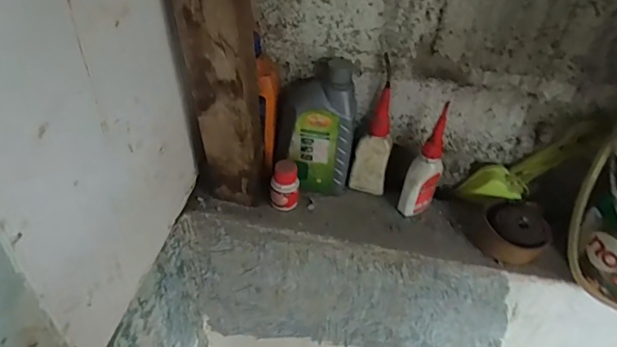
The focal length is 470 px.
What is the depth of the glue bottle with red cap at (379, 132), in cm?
67.5
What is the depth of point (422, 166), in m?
0.639
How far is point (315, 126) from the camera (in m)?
0.645
